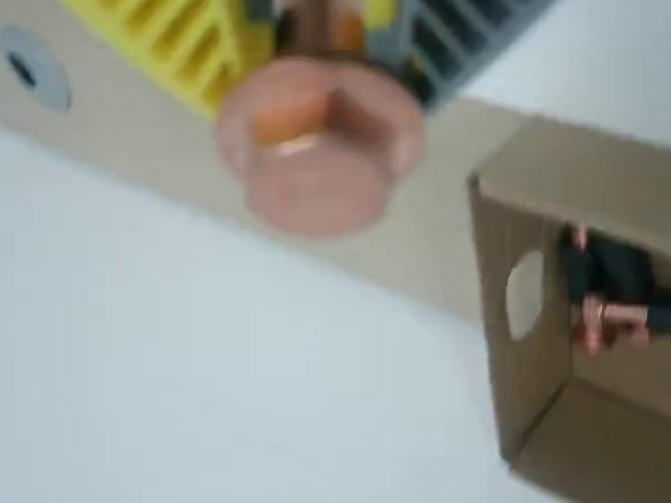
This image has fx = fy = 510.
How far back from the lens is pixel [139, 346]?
347 mm
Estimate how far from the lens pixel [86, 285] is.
347 mm
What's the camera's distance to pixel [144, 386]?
348 mm
